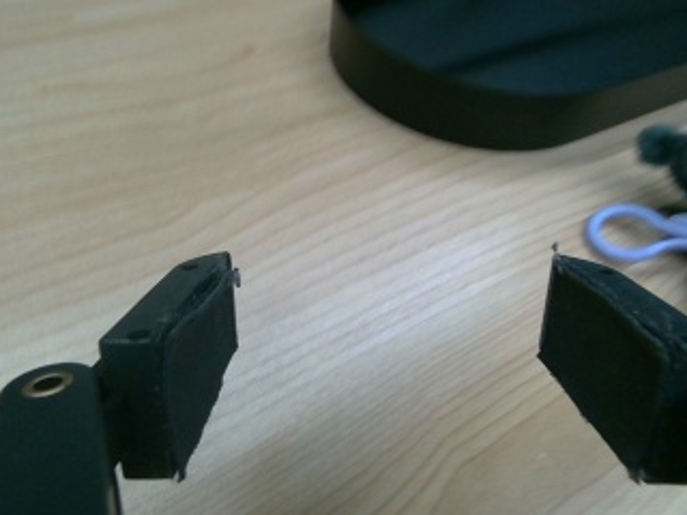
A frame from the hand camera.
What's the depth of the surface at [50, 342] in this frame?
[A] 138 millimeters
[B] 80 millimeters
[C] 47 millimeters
A
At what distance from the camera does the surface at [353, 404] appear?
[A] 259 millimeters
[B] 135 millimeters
B
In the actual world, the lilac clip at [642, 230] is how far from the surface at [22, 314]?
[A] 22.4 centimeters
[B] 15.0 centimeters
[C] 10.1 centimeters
A
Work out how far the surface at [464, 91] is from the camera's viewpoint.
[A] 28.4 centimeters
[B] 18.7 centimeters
B
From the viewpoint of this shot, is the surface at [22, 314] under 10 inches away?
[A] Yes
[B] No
A
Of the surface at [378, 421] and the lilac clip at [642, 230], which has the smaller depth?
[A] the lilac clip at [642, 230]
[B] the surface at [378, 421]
B
